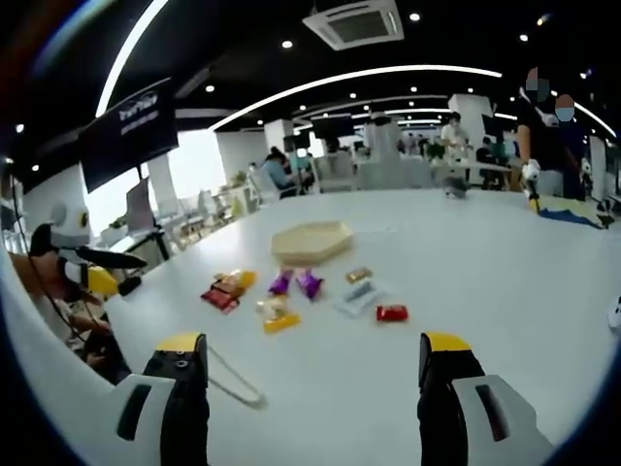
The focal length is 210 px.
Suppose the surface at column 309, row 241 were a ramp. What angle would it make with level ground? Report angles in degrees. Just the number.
3
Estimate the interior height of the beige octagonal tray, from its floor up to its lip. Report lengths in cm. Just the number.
2.6
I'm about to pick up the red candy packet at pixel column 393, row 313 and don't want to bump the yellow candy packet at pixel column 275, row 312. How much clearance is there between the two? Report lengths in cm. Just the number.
10.8
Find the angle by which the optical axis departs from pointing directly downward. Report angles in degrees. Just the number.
71
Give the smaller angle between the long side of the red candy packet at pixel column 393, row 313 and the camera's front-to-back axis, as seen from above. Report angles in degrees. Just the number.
74
